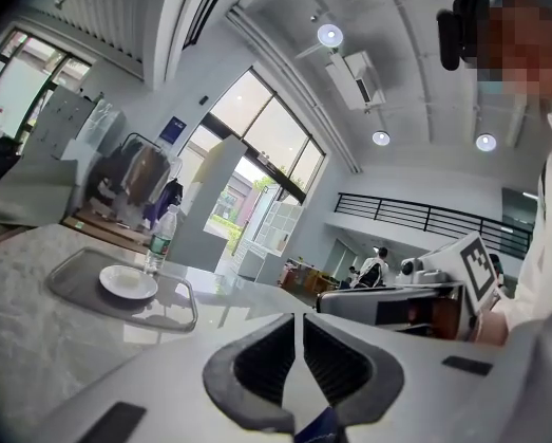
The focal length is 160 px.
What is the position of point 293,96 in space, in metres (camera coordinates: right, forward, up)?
(0.395, 3.742, 3.401)

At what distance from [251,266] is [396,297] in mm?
3372

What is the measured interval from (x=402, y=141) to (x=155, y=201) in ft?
23.476

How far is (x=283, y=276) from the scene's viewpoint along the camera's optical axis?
12.290ft

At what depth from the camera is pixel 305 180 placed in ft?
16.666

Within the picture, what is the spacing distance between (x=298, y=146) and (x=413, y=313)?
519.6cm

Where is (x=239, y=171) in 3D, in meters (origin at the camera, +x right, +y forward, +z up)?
(-0.938, 3.947, 1.249)

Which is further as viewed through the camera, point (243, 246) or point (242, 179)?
point (242, 179)

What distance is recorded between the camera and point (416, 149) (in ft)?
13.401

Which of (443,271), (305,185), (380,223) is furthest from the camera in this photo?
(305,185)

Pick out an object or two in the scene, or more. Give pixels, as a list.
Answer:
- plate [129,281]

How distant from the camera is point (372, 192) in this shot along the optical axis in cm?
480.9

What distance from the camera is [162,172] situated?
2265mm

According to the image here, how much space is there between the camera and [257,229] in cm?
414.5

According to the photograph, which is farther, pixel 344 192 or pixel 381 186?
pixel 344 192

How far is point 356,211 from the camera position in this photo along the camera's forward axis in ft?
16.397

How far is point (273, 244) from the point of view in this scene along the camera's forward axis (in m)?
3.530

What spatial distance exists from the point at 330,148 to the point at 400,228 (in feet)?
11.399
